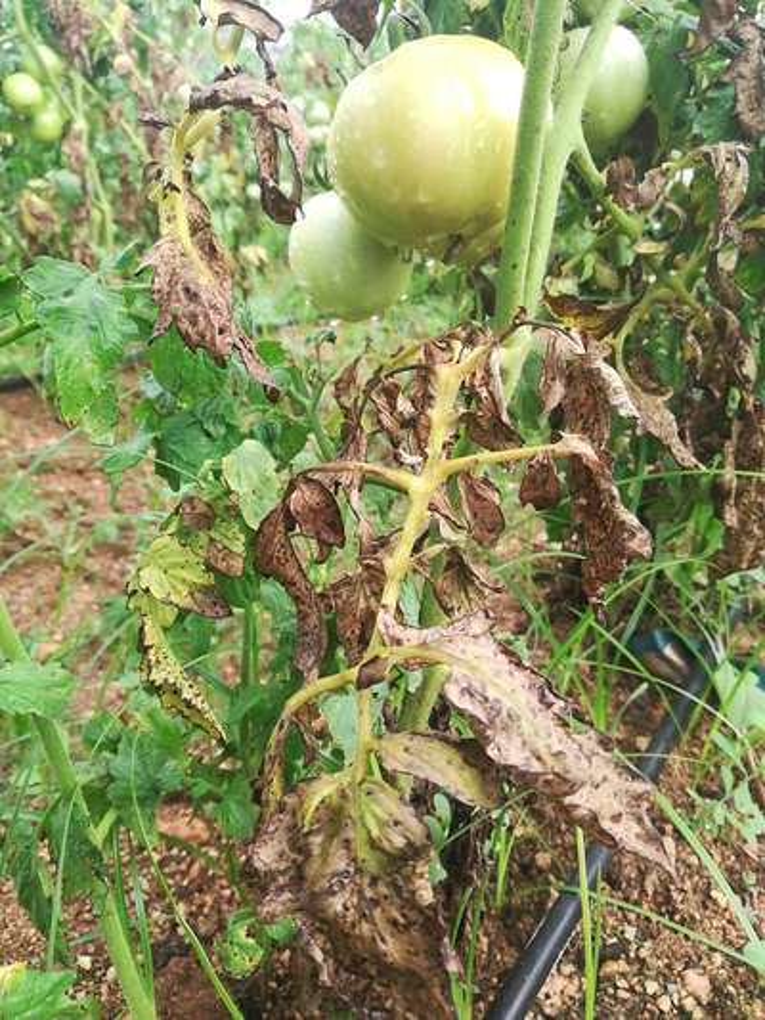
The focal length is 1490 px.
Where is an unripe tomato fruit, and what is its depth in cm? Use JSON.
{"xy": [429, 140], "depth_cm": 55.4}
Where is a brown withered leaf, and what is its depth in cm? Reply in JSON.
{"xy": [538, 731], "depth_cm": 40.7}
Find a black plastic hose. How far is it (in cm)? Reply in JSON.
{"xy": [601, 856], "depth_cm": 68.5}
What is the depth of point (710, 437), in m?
0.771
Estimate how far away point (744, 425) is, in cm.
72.1
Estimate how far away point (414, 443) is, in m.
0.487
